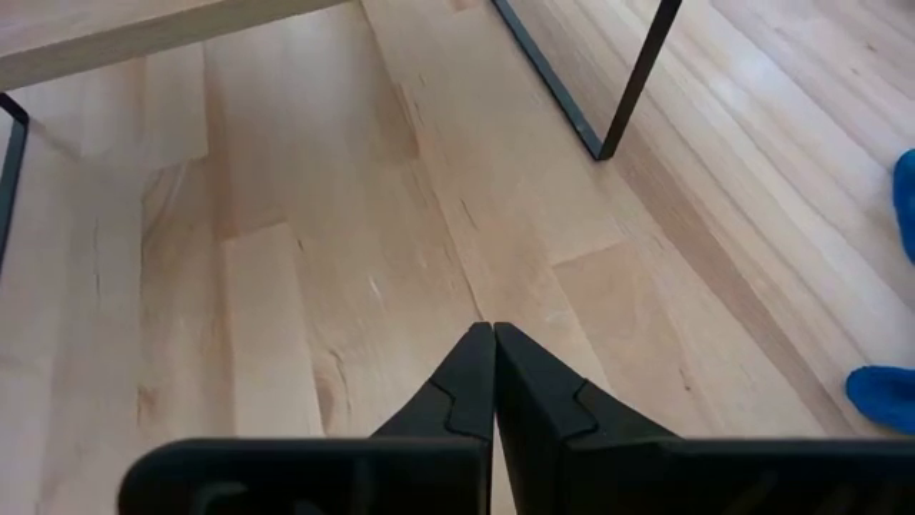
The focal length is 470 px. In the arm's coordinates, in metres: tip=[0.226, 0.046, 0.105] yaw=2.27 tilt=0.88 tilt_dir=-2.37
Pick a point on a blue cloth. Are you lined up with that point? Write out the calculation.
Blue cloth: at (878, 385)
Where the gripper would land, going straight down: (500, 433)
Error right in the picture ≈ 0.170 m
Error up in the picture ≈ 0.015 m
Picture right, in the arm's axes = (cos(yaw), sin(yaw)) = (cos(2.27), sin(2.27)) = (-0.644, 0.765)
Picture up, in the arm's axes = (-sin(yaw), cos(yaw)) = (-0.765, -0.644)
Move = error right · picture right + error up · picture up = 0.170 · (-0.644, 0.765) + 0.015 · (-0.765, -0.644) = (-0.121, 0.120) m
Goal = tip + move = (0.226, 0.046) + (-0.121, 0.120) = (0.105, 0.166) m
Distance to move = √((-0.121)² + 0.120²) = 0.170 m
Lined up (within 0.02 m)? 0.170 ≥ 0.02, so no
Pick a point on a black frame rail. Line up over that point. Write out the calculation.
Black frame rail: at (602, 148)
Where the gripper would land, going straight down: (500, 433)
Error right in the picture ≈ 0.072 m
Error up in the picture ≈ 0.166 m
Picture right, in the arm's axes = (cos(yaw), sin(yaw)) = (cos(2.27), sin(2.27)) = (-0.644, 0.765)
Picture up, in the arm's axes = (-sin(yaw), cos(yaw)) = (-0.765, -0.644)
Move = error right · picture right + error up · picture up = 0.072 · (-0.644, 0.765) + 0.166 · (-0.765, -0.644) = (-0.173, -0.052) m
Goal = tip + move = (0.226, 0.046) + (-0.173, -0.052) = (0.053, -0.006) m
Distance to move = √((-0.173)² + (-0.052)²) = 0.181 m
Lined up before moving (within 0.02 m)? 0.181 ≥ 0.02, so no
